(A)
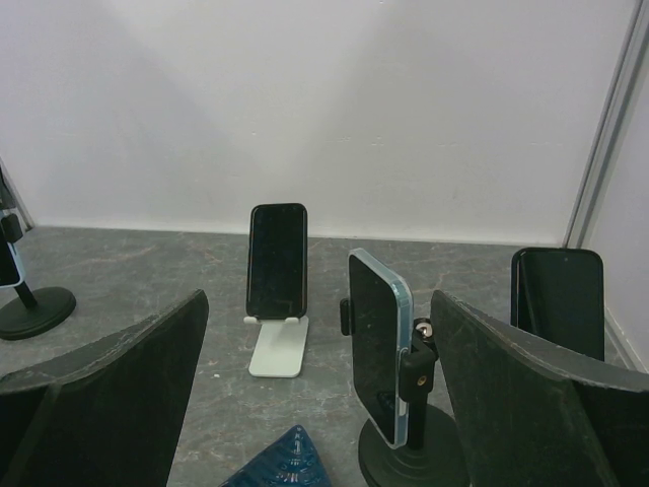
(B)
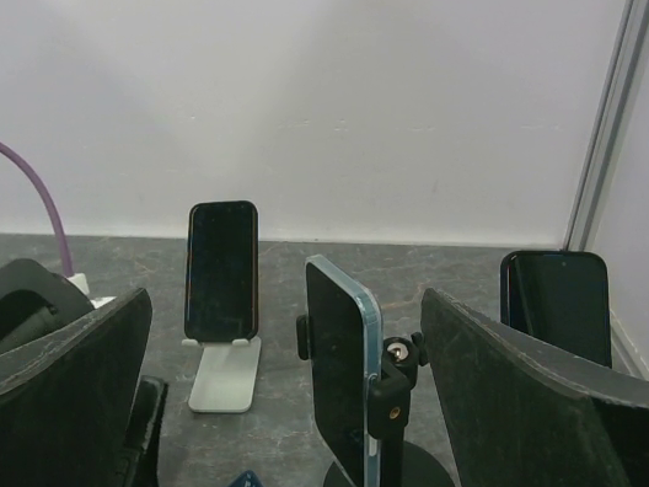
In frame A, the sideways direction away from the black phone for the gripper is left.
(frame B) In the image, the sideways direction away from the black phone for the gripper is right.
